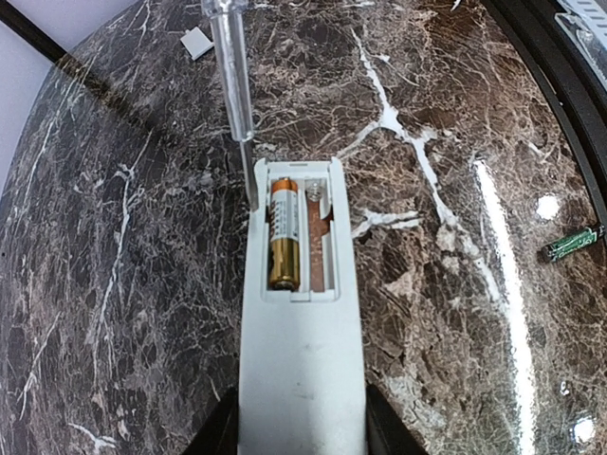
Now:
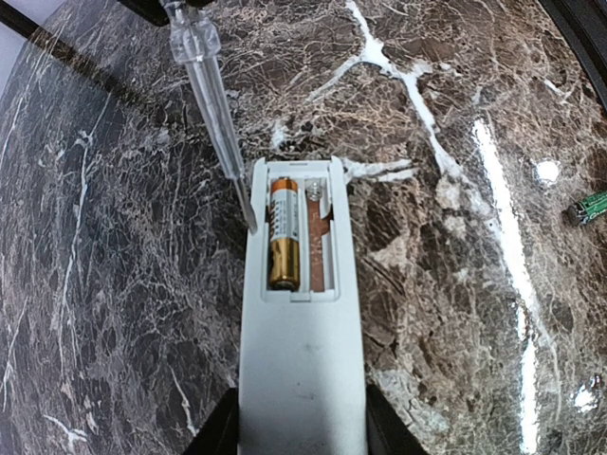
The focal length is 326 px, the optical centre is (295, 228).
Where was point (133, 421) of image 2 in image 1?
[168, 427]
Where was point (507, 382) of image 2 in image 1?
[492, 387]
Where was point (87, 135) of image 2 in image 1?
[128, 168]
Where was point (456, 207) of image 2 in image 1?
[452, 249]
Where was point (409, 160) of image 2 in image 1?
[416, 212]
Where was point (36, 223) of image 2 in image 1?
[72, 244]
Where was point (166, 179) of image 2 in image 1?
[210, 217]
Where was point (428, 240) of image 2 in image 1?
[429, 275]
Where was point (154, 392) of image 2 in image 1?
[192, 400]
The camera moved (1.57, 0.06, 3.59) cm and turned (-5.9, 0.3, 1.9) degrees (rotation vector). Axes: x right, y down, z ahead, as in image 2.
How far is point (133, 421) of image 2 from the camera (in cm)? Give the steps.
Same point in image 1: (168, 427)
Lens distortion: too large to triangulate
Depth by eye ~ 15.6 cm
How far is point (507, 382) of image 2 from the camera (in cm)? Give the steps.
Same point in image 1: (492, 387)
Lens distortion: too large to triangulate
Depth by eye ~ 10.1 cm
